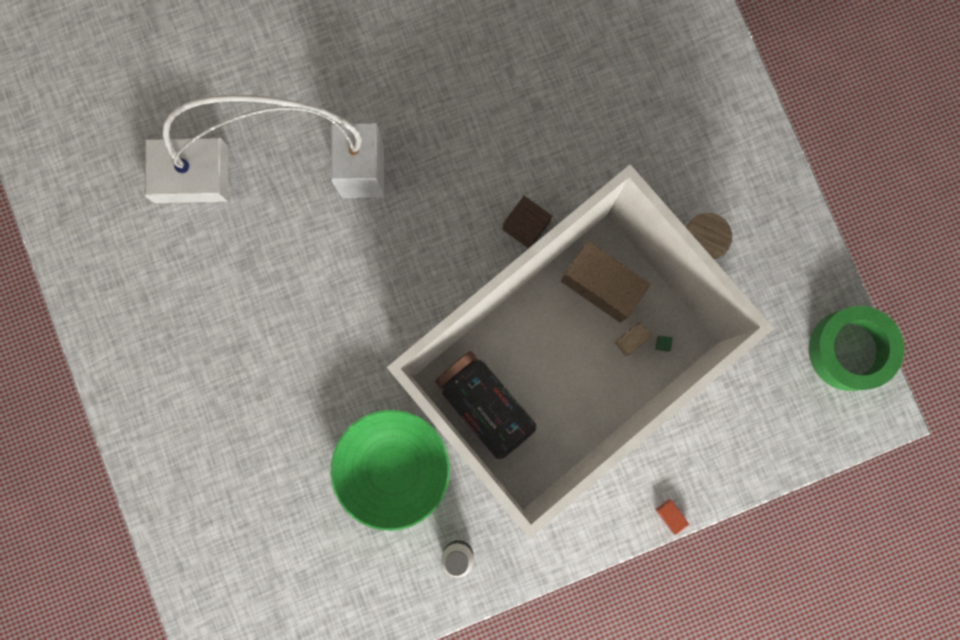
Estimate depth: the jar at (486, 405). No need to be exact. Spell it out. one hundred thirty-three centimetres
Give me the range from the camera to the block at (672, 516). No need to be exact. Spell it out. one hundred thirty-seven centimetres
How far away does the bowl at (390, 470) sit from the point where this was shot? No need to be exact. Spell it out. one hundred thirty-nine centimetres
What's the range from the camera to the bottle at (457, 558)? No need to be exact. Spell it out. one hundred twenty-eight centimetres
What is the Euclidean distance between the jar at (486, 405) and the bottle at (457, 558)? No need to be exact. Spell it out. twenty centimetres
Quick one: depth of point (498, 545)? No need to be exact. Spell it out. one hundred thirty-eight centimetres
